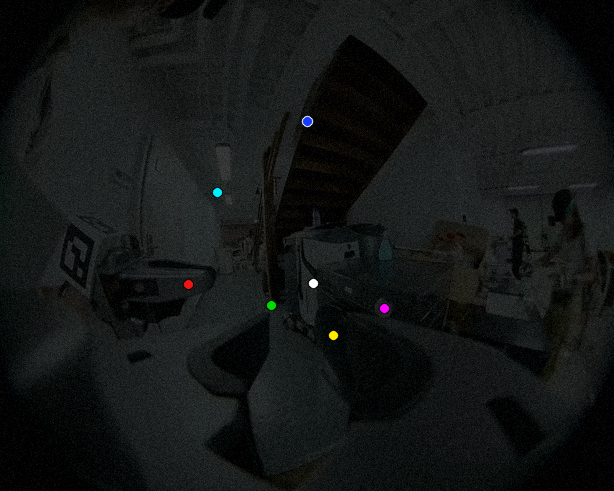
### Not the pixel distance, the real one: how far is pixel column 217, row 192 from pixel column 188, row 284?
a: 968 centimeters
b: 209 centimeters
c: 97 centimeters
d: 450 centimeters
d

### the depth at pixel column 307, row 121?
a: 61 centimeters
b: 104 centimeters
b

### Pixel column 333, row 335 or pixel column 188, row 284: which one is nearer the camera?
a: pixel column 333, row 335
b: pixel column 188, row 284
b

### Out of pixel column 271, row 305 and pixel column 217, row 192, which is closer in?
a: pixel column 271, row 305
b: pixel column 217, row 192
a

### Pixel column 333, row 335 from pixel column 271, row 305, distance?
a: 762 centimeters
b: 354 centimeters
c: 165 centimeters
c

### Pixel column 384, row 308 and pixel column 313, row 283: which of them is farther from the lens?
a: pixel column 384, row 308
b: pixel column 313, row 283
b

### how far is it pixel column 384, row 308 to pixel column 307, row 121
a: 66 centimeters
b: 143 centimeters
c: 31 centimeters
b

